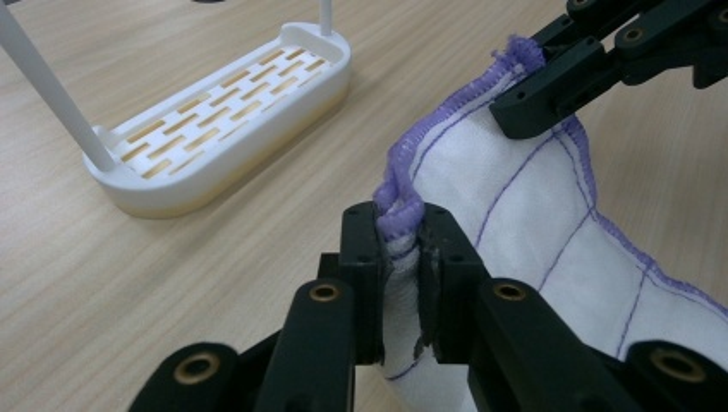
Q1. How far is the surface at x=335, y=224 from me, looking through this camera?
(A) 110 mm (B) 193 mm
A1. B

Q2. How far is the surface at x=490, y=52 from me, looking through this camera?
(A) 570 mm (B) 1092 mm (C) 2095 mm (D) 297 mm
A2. D

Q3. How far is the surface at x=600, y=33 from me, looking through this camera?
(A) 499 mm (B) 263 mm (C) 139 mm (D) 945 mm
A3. C

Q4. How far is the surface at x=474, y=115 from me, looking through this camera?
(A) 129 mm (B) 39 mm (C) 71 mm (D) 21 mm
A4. A

